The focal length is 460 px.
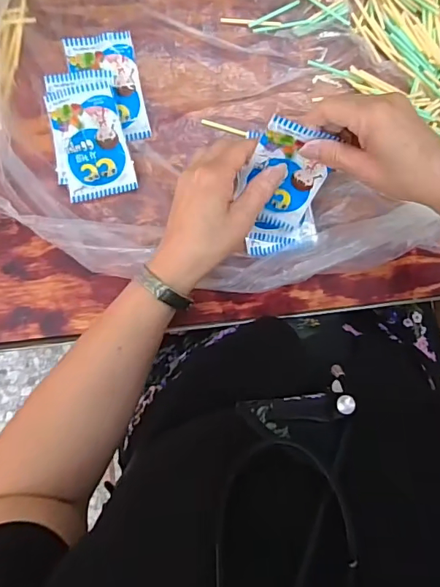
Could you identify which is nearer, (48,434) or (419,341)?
(48,434)

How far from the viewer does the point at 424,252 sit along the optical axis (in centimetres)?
45.9

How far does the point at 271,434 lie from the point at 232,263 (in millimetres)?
224

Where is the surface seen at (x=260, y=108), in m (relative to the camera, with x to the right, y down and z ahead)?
(0.043, -0.194, 0.440)

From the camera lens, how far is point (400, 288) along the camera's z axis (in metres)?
0.465

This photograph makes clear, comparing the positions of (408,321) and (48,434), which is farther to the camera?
(408,321)

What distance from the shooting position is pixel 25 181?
1.298 feet

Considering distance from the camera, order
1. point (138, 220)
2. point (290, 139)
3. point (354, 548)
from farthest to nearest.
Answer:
1. point (138, 220)
2. point (290, 139)
3. point (354, 548)

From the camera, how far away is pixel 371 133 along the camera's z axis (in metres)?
0.301

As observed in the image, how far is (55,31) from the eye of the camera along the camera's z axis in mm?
431

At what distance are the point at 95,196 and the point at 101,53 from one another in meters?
0.139

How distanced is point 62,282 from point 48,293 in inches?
0.73

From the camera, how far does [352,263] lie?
450 mm

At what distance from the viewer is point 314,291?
472 millimetres

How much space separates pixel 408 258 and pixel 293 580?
34.1 centimetres

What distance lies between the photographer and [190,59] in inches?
17.22

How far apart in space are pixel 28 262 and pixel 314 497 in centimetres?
35.9

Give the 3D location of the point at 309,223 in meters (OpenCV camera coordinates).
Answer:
(0.093, -0.076, 0.446)

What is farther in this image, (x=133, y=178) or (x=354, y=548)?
(x=133, y=178)

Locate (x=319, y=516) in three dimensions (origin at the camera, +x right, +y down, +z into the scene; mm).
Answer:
(49, 98, 226)

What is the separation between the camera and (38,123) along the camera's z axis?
44.8cm

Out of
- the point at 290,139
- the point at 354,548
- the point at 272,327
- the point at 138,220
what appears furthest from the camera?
the point at 138,220

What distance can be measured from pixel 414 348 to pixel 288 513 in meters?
0.335
